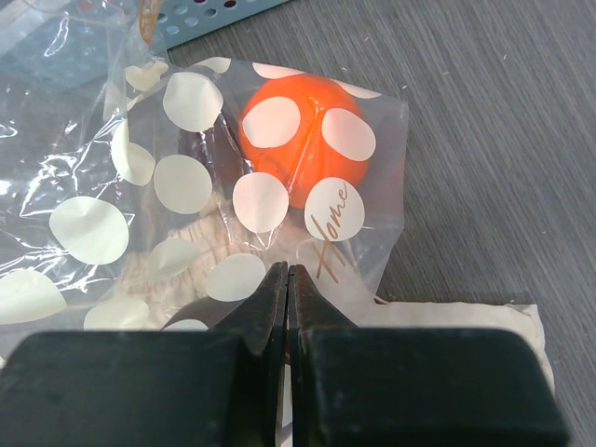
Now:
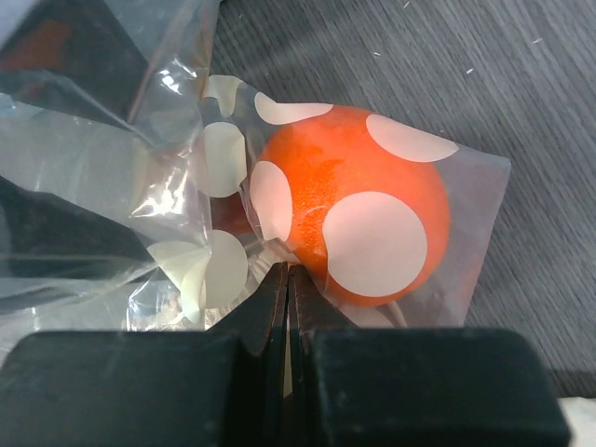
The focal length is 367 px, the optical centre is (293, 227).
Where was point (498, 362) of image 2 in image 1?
on the gripper
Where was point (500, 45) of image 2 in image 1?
[424, 72]
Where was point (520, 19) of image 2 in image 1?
[436, 57]
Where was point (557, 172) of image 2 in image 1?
[455, 157]
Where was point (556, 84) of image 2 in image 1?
[456, 100]
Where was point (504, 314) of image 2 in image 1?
[419, 252]
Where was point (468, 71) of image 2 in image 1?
[403, 86]
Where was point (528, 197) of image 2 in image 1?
[437, 172]
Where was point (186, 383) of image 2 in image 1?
on the gripper
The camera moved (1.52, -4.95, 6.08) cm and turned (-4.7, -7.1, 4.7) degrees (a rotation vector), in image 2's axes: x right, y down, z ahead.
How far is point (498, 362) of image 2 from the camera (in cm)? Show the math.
Same point in image 1: it moves with the camera, so can't triangulate
Depth by eye ≈ 3.3 cm
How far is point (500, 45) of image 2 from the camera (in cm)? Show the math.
Same point in image 1: (424, 72)
Lens distortion: small
Corrected for the turn = (424, 72) rotated by (4.7, 7.1, -4.7) degrees = (469, 12)
Parallax in y = 12 − 45 = -33 px
Pixels from centre = 12 − 227 = -215 px
Depth = (focal length × move down − pixels from centre × move ahead) / parallax = (367 × (-4.95) − (-215) × 6.08) / (-33) = (-1816.65 − (-1307.2)) / (-33) = -509.45 / (-33) = 15.4 cm
